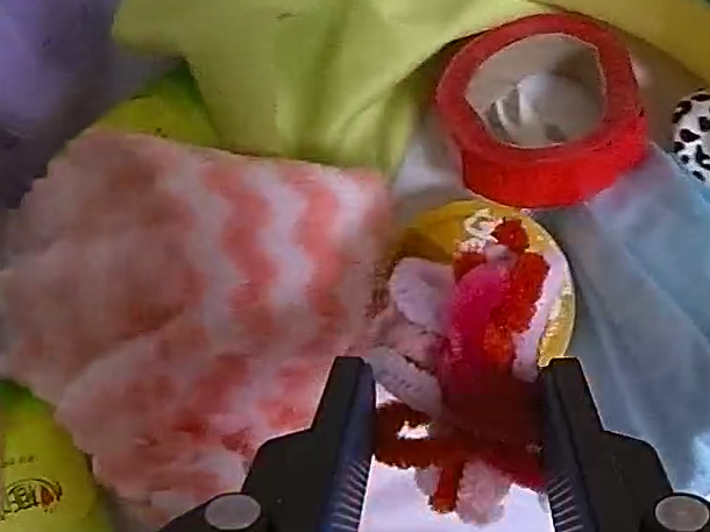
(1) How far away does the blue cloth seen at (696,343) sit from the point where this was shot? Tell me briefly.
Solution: Depth: 12.9 cm.
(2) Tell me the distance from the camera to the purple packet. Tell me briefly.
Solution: Approximately 18.3 cm.
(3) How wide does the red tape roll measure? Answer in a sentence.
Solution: My estimate is 4.8 cm.
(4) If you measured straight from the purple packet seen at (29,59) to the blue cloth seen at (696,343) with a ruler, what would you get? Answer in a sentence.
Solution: The distance is about 19.2 cm.
